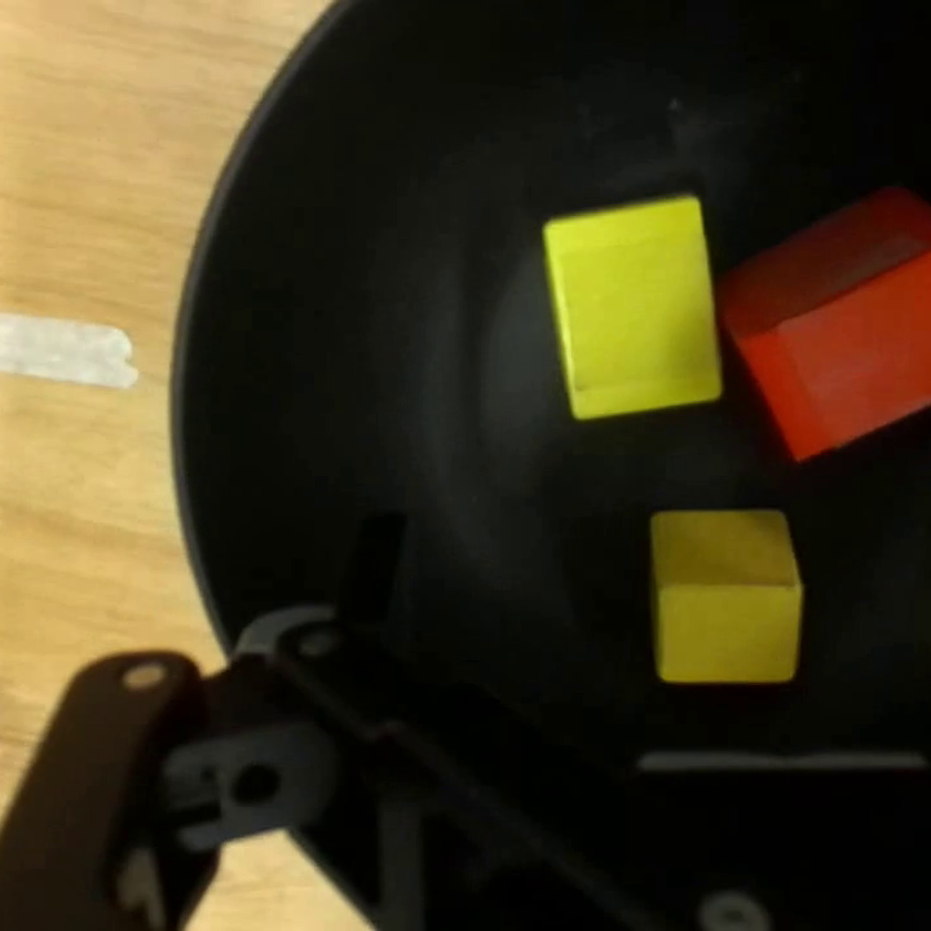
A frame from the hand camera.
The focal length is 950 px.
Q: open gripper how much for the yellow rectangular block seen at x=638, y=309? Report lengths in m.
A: 0.028
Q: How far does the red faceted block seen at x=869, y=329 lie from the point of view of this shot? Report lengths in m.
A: 0.157
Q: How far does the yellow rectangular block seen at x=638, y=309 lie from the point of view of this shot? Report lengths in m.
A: 0.170
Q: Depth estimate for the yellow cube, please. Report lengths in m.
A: 0.180
